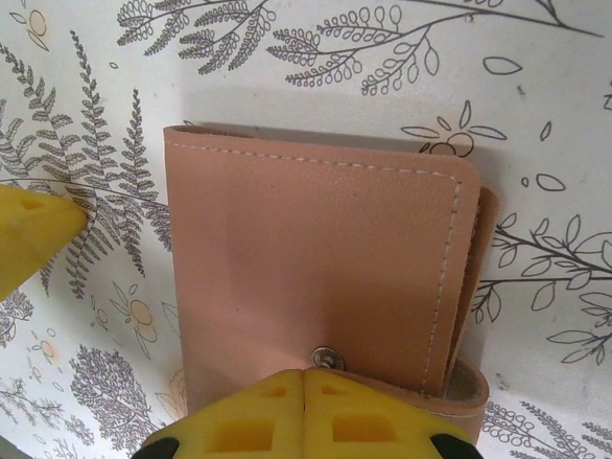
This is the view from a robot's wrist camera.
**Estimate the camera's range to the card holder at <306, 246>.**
91 mm or so.

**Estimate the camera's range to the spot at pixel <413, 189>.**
76 mm or so.

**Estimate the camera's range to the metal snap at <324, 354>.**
98 mm or so.

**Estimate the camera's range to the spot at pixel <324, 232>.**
88 mm or so.

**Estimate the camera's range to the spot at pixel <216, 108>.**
105 mm or so.

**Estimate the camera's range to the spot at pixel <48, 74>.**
130 mm or so.

